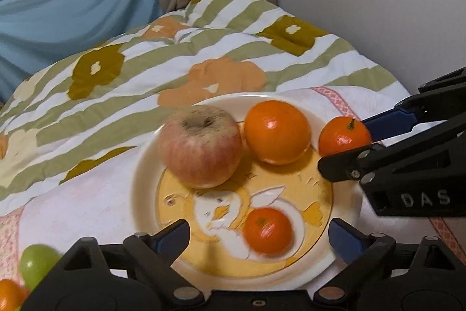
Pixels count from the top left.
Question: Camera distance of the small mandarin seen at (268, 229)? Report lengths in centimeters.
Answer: about 16.6cm

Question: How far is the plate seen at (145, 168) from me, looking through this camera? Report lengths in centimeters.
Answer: about 21.2cm

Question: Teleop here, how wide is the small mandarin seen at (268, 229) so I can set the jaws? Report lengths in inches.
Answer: about 1.5in

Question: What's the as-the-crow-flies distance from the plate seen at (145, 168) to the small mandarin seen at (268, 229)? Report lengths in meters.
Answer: about 0.128m

